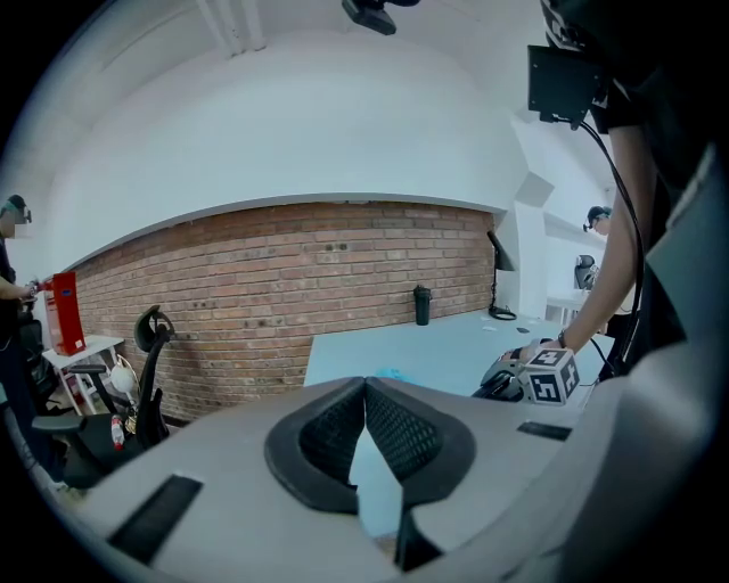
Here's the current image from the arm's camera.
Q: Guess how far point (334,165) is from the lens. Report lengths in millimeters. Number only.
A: 667
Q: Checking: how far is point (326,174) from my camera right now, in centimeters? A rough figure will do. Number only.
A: 67
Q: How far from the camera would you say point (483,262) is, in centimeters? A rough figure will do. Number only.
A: 102
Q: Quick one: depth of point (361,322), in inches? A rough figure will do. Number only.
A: 36
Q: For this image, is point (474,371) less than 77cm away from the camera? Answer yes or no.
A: Yes
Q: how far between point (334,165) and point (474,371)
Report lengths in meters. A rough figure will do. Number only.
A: 0.96
